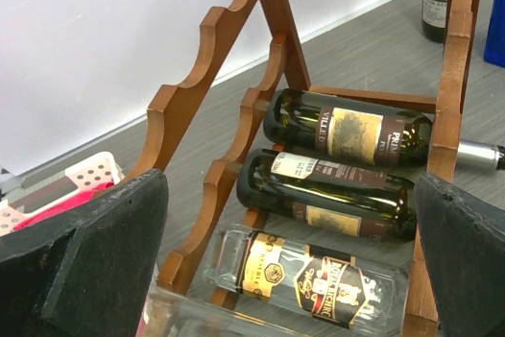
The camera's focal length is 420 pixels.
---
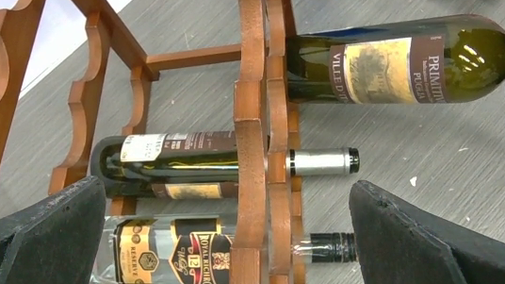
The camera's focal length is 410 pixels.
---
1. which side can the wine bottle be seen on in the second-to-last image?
Right.
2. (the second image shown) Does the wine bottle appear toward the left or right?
Left.
